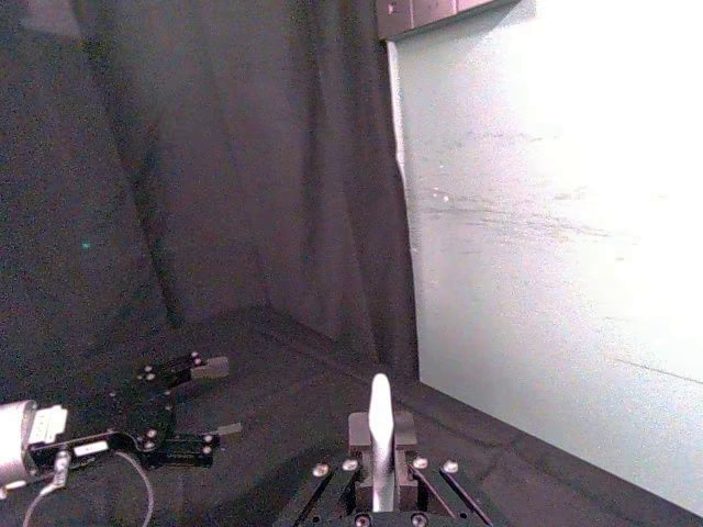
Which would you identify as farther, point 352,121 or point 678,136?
point 352,121

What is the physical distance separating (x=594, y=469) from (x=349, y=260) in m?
0.60

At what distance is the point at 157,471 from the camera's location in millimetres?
447

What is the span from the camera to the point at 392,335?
936 mm

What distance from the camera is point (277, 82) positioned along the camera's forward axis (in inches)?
30.16

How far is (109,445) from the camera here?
0.33 metres

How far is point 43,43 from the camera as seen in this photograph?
60.4 centimetres

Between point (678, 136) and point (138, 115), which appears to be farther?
point (138, 115)

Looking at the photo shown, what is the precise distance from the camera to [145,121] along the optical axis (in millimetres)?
695

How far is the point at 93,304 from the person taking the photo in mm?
718

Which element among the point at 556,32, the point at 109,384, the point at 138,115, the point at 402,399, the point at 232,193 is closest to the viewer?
the point at 402,399

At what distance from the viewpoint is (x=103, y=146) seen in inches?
26.41

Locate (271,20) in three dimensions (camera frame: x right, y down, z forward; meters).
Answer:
(-0.136, -0.418, 0.735)

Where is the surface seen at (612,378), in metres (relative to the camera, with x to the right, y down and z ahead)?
(0.407, 0.178, 0.669)

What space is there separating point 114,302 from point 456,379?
2.239 feet

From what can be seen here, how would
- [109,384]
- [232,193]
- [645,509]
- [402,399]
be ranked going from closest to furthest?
[645,509] → [402,399] → [109,384] → [232,193]

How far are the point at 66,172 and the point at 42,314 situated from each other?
0.23m

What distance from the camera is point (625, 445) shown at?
682 millimetres

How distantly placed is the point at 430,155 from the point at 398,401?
489mm

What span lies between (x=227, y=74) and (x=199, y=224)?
266 millimetres

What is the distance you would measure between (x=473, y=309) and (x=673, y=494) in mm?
407

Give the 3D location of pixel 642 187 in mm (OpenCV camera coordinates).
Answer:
(386, -102, 569)
